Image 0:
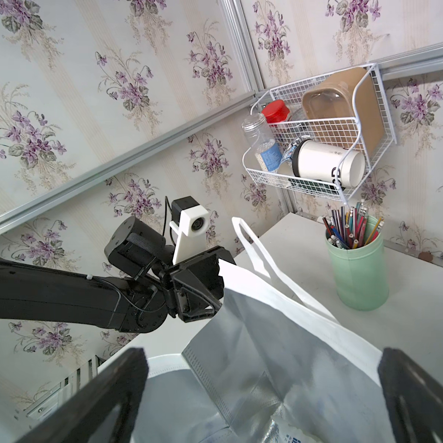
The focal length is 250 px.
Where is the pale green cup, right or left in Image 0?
Right
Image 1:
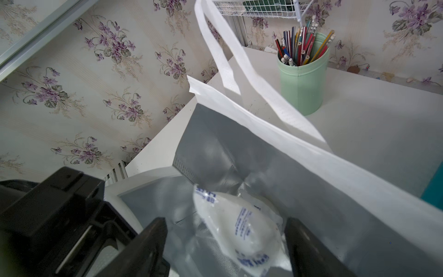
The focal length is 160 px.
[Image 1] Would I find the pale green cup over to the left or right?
Right
